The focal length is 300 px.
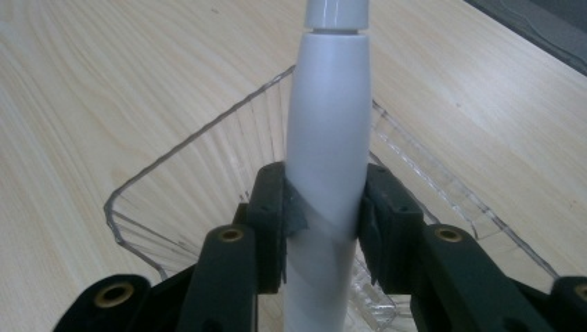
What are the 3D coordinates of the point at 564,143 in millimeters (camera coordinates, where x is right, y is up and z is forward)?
(210, 18, 231)

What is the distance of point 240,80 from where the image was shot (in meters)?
0.241

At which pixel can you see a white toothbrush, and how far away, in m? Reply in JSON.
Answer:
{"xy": [326, 139], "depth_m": 0.081}

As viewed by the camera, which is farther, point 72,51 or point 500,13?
point 500,13

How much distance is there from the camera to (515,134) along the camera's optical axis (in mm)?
232

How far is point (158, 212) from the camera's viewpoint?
7.82 inches

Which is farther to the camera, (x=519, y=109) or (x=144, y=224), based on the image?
(x=519, y=109)

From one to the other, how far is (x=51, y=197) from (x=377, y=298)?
8.75 inches

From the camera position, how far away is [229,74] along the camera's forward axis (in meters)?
0.244

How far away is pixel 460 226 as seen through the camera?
201 millimetres

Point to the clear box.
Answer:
[208,180]

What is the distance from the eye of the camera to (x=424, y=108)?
0.785 feet

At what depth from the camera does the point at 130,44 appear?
10.05 inches

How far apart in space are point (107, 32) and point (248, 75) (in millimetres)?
135

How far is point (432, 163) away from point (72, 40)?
0.313 m

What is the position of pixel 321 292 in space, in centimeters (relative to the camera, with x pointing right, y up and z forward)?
(1.0, -4.3, 10.2)

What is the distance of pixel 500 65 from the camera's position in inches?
10.24

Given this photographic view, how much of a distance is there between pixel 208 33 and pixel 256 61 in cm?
5.4

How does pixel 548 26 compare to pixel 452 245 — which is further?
pixel 548 26
